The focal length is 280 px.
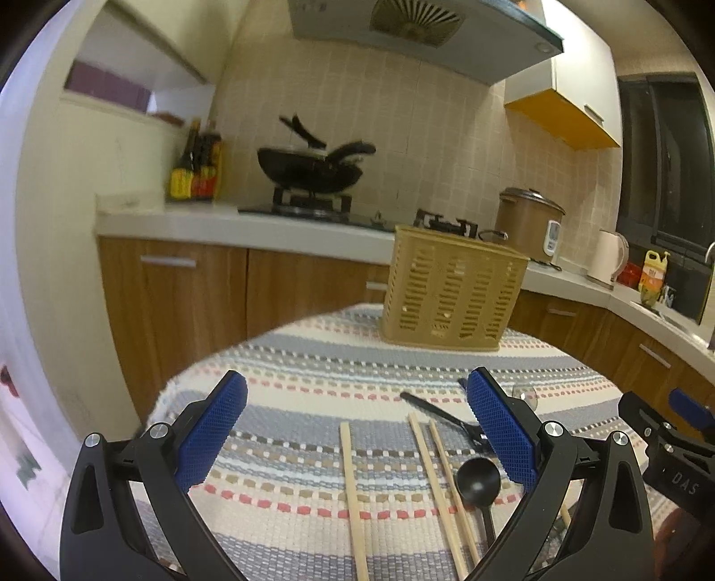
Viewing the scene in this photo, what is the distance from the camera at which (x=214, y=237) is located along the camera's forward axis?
448 millimetres

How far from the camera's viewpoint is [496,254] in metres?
0.308

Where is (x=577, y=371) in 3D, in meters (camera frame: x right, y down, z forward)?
(0.351, 0.119, 0.322)

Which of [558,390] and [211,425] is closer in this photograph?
[211,425]

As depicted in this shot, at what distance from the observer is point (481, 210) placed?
1082mm

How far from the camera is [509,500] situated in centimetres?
14.2

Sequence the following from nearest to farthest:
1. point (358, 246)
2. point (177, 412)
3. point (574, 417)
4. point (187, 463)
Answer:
point (187, 463) → point (177, 412) → point (574, 417) → point (358, 246)

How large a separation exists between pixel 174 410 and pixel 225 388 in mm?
161

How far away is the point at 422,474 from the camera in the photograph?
0.172m

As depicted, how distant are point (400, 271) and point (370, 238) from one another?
0.171 meters

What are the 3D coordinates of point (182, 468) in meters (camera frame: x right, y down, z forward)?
(-0.049, 0.048, 0.054)

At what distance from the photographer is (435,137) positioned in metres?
0.956

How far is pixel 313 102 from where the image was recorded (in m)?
0.859

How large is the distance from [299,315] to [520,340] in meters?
0.414

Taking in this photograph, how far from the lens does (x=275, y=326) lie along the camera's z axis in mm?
537

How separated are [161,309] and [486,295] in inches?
24.24

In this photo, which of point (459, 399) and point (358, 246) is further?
point (358, 246)
